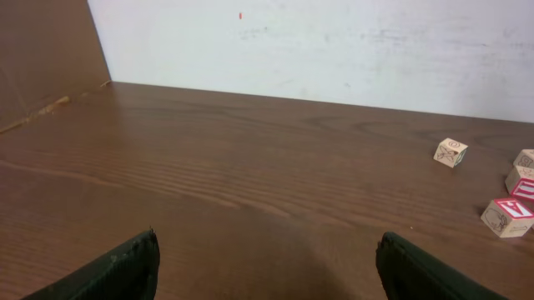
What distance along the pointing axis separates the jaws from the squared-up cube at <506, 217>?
154 millimetres in the pointing direction.
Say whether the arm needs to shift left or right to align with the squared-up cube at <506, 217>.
Going by the photo, right.
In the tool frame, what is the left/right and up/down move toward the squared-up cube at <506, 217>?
You'd move 253 millimetres to the right and 116 millimetres down.
